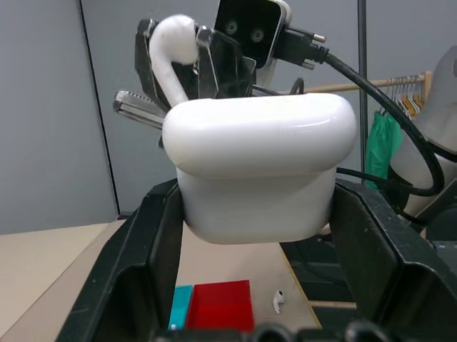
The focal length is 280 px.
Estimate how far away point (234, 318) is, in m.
0.326
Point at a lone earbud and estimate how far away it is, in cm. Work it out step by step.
Location: (278, 301)
Opposite edges: (278, 290), (278, 314)
Apparent size = 314 - 290 = 24 px
Physical size ≈ 2.8 cm
Depth = focal length · physical size / apparent size = 280 · 2.8 / 24 = 32.7 cm
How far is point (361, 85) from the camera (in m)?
0.181
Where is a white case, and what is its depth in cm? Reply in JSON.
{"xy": [258, 167], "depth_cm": 7.2}
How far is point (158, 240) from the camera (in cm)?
6.7
